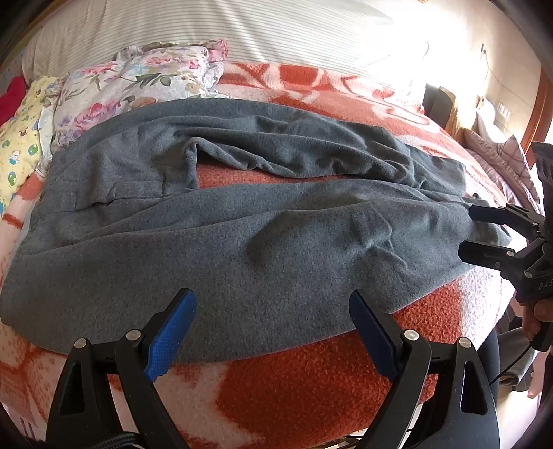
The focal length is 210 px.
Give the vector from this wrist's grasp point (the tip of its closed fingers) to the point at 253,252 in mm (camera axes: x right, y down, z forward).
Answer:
(-17, -17, 64)

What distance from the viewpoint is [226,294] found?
174 mm

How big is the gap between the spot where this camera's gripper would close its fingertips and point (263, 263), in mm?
61

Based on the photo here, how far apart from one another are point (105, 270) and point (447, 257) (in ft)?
1.24

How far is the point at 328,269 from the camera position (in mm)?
194

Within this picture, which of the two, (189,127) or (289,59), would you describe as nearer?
(189,127)

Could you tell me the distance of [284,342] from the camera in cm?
15.9

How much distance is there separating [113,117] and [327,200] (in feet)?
1.28

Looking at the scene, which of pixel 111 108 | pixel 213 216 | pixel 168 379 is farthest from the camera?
pixel 111 108

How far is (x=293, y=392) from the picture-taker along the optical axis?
14.0cm

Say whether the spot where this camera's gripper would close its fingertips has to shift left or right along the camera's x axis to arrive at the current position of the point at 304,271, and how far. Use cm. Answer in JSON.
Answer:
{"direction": "right", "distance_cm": 3.0}

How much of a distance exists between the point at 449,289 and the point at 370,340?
0.19 meters

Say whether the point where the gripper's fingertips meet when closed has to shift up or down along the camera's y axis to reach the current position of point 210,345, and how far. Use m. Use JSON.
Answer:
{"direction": "down", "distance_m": 0.056}

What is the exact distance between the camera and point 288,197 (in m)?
0.24

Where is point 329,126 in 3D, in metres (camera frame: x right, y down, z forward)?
(0.093, -0.175, 0.310)

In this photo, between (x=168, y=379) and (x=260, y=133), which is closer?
(x=168, y=379)

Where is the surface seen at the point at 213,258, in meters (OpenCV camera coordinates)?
(-0.053, 0.023, 0.187)

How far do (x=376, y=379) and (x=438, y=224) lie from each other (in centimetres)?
18.8

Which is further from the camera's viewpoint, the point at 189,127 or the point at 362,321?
the point at 189,127

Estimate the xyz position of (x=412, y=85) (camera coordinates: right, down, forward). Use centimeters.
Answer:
(54.0, -57.0, 54.0)

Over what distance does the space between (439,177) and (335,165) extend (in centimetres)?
21.4

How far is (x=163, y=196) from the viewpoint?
22.7 cm

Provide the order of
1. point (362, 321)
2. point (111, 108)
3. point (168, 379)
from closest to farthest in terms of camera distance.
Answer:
point (362, 321), point (168, 379), point (111, 108)

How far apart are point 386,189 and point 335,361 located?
0.688ft

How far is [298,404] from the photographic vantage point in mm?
133

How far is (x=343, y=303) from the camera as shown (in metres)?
0.17

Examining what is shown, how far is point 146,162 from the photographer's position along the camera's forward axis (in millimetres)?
248
